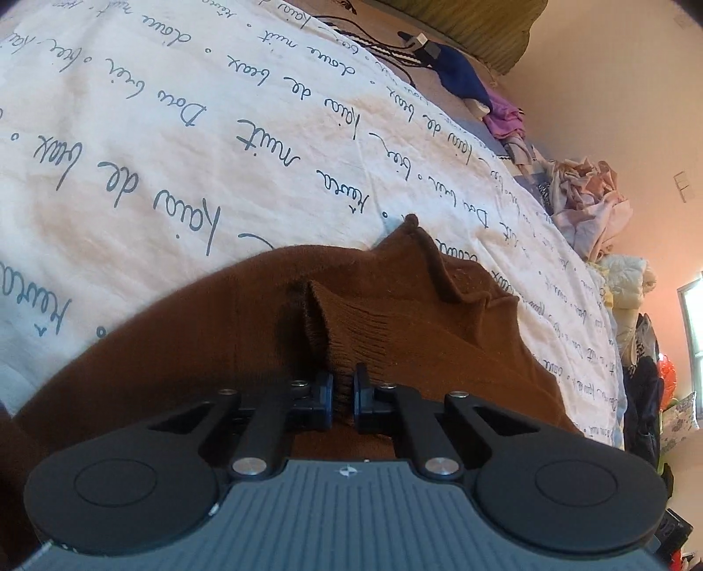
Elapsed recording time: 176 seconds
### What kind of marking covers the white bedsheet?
The white sheet is printed with dark, cursive-style handwriting.

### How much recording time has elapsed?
176 seconds

### Not the pixel distance, the real one: how far is the sweater seen at [219, 343] from the surface at [577, 362]? I need it in meters.
0.485

### is the sweater seen at [219, 343] closer than 0.09 m to the camera
Yes or no?
No.

### How far off is the surface at [517, 327] from whoever took this picture? I need it in meters.
0.293

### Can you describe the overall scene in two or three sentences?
A gripper is positioned over a brown garment lying on a white fabric surface with printed writing. Other clothes and cloths are piled up in the background, near a plain pale wall. Part of a window is visible at the right edge.

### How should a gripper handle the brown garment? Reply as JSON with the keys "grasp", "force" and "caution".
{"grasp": "pinch a raised fold of the fabric", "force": "gentle but firm", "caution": "lift slowly and avoid snagging or stretching the knit"}

### Which of these two is further from the camera: the surface at [410, 159], the surface at [344, 241]?
surface at [410, 159]

